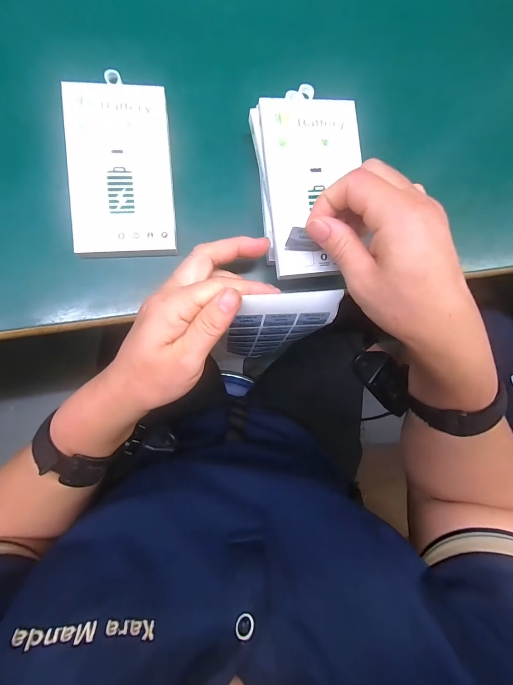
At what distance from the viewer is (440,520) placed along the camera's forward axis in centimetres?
25.4

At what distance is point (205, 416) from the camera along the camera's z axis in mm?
380

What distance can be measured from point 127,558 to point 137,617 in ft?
0.108

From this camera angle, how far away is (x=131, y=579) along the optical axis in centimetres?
18.9

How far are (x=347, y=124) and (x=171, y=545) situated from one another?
0.343 m

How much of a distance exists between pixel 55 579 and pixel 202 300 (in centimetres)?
19.5

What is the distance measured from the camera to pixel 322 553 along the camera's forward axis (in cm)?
20.8

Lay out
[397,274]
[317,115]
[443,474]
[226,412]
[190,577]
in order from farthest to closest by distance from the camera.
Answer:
[226,412], [443,474], [317,115], [190,577], [397,274]

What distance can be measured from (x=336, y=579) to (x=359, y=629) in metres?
0.025

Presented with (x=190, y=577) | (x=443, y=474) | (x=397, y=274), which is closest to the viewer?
(x=397, y=274)

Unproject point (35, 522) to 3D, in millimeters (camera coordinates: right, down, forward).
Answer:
(-180, 147, 241)

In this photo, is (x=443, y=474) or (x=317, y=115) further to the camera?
(x=443, y=474)

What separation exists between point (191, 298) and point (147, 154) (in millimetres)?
137

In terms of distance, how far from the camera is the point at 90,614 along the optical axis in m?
0.171

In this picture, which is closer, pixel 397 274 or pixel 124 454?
pixel 397 274

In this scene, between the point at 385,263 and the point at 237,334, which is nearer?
the point at 385,263

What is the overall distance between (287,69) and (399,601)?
46.0cm

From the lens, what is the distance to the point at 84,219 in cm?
23.1

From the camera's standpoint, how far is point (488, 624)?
0.602 feet

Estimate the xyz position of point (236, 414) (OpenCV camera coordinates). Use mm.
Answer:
(-27, 96, 396)

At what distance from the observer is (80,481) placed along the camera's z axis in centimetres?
23.7

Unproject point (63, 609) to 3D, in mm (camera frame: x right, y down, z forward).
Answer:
(-111, 153, 170)

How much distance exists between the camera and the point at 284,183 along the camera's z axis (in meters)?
0.227
